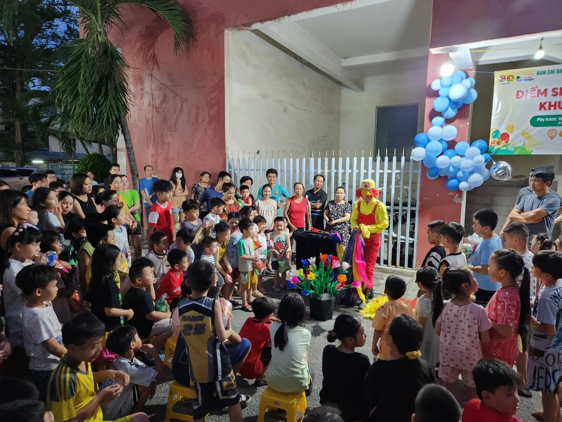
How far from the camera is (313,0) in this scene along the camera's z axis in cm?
643

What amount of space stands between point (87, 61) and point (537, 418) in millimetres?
8613

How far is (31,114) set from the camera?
52.6 ft

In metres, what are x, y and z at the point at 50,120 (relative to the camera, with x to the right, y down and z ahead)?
(-9.98, -3.90, 15.26)

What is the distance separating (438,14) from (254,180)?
176 inches

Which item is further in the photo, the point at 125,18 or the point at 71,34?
the point at 71,34

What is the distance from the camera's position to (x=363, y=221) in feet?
15.8

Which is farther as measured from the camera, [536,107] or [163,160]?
[163,160]

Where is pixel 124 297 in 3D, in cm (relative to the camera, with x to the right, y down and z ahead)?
(-124, 69, 279)

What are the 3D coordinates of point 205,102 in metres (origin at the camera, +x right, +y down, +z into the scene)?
(-1.72, -2.46, 8.03)

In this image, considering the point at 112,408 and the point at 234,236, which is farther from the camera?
the point at 234,236

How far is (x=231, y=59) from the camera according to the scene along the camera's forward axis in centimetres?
779

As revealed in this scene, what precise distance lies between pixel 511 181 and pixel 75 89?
9.56 metres

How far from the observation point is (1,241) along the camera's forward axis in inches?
124

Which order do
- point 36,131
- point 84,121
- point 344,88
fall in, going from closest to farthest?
point 84,121
point 344,88
point 36,131

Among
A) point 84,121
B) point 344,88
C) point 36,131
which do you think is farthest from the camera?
point 36,131

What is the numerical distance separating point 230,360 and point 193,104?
6932 millimetres

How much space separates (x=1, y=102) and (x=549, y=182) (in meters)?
21.5

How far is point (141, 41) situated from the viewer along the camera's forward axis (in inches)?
344

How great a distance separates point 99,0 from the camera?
723 cm

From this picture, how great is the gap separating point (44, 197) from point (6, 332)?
1.96 metres

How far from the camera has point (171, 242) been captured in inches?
207

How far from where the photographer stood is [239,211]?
522 centimetres
